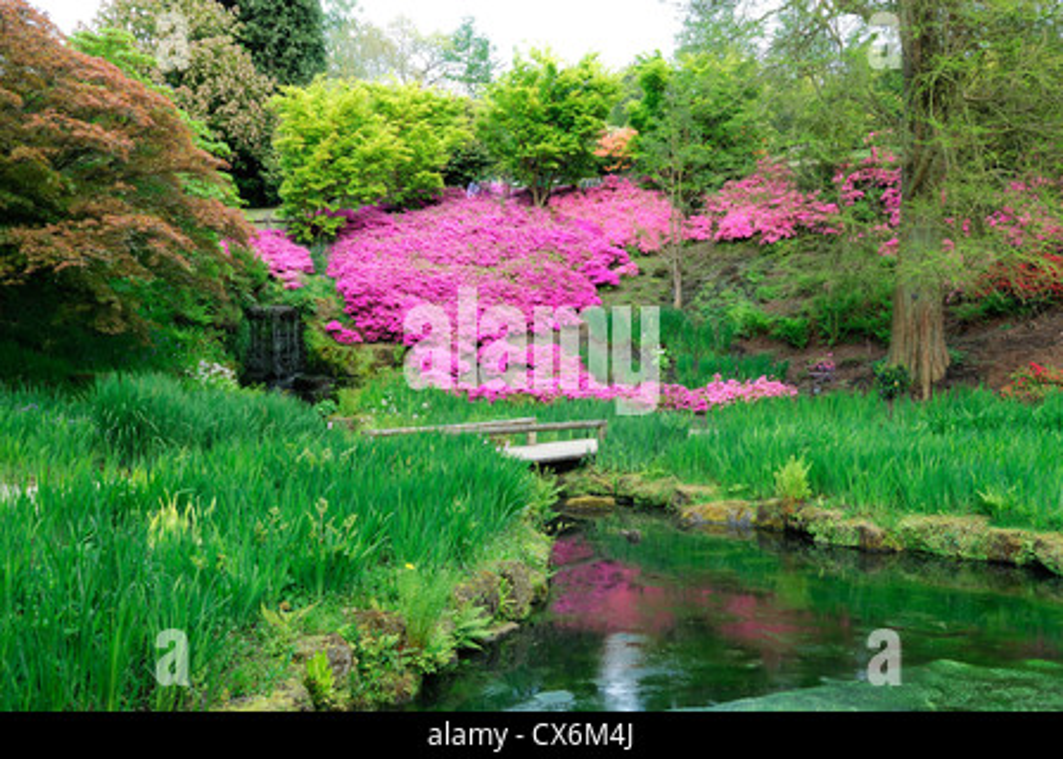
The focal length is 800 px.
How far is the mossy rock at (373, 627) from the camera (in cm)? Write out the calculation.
Opposite edges: (349, 615), (405, 632)
Actual size ≈ 29.4 cm
Size in the image = sqrt((405 - 349)^2 + (632 - 615)^2) = 59 px
Distance = focal length * actual size / size in the image = 800 * 29.4 / 59 = 398.6 cm
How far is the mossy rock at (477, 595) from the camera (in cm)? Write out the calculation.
Opposite edges: (454, 592), (499, 592)
Actual size ≈ 27.3 cm
Size in the image = 499 - 454 = 45 px
Distance = focal length * actual size / size in the image = 800 * 27.3 / 45 = 485.3 cm
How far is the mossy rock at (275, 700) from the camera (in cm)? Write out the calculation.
Opposite edges: (216, 709), (313, 708)
Actual size ≈ 39.3 cm
Size in the image = sqrt((313 - 216)^2 + (709 - 708)^2) = 97 px
Distance = focal length * actual size / size in the image = 800 * 39.3 / 97 = 324.1 cm
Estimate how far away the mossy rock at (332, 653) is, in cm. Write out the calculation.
Opposite edges: (294, 658), (354, 658)
Actual size ≈ 27.2 cm
Size in the image = 354 - 294 = 60 px
Distance = focal length * actual size / size in the image = 800 * 27.2 / 60 = 362.7 cm
